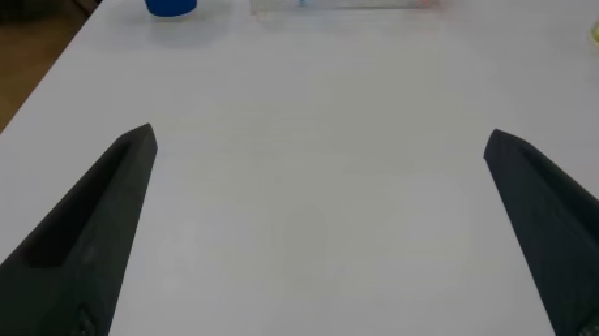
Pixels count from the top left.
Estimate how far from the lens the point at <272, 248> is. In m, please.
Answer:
0.265 meters.
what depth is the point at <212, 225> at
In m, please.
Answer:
0.277 meters.
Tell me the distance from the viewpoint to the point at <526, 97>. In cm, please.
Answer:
37.9 centimeters.
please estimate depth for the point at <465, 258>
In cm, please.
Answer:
26.2 centimeters.
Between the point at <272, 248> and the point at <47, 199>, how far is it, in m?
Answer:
0.165 meters.
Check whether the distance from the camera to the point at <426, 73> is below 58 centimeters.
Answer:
Yes.
